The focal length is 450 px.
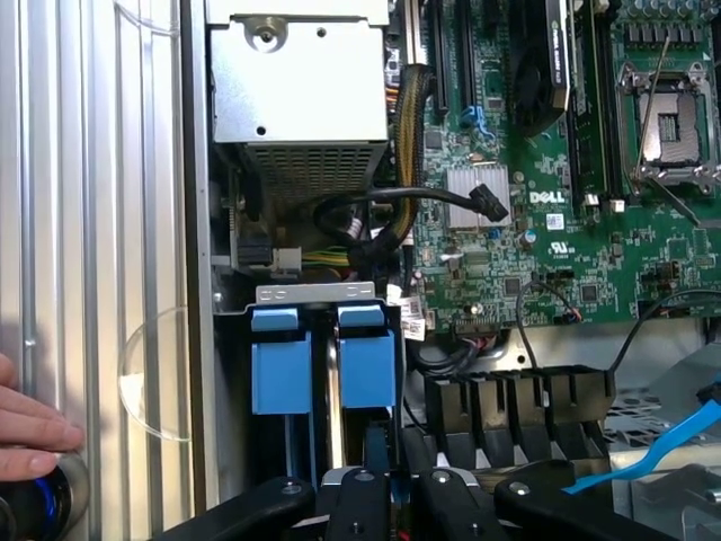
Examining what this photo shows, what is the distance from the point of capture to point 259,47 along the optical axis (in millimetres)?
161

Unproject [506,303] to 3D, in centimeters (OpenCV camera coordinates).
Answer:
(10.5, 2.0, 31.7)

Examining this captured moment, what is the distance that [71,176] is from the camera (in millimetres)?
316

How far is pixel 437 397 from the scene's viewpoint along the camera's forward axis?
0.787 feet

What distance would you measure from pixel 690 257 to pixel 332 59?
320 mm

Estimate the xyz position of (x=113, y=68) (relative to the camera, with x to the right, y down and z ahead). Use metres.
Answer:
(-0.181, -0.153, 0.323)

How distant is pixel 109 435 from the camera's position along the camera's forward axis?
0.308m

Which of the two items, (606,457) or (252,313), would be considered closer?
(252,313)

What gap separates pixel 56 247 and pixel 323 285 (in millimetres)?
248

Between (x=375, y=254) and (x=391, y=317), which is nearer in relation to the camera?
(x=391, y=317)

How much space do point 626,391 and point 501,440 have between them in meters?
0.170

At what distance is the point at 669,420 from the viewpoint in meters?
0.278

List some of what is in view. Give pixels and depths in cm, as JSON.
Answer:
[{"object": "green motherboard", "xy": [563, 225], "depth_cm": 32.5}, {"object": "disk", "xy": [368, 361], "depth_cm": 16.8}, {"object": "ribbed metal table", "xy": [103, 225], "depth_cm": 31.7}]

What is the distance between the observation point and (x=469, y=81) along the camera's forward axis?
317 mm

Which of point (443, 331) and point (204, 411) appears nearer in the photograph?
point (204, 411)

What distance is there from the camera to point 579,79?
313 mm

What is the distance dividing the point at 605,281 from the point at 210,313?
0.958 ft

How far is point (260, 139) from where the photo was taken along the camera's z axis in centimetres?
15.9
